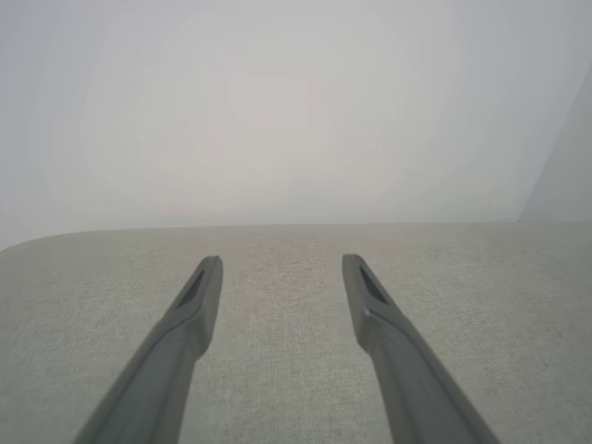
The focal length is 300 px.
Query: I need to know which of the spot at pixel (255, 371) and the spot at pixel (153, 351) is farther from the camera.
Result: spot at pixel (255, 371)
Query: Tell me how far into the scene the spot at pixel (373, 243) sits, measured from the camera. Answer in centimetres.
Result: 40.2
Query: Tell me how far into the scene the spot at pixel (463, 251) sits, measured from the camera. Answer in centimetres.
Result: 39.2
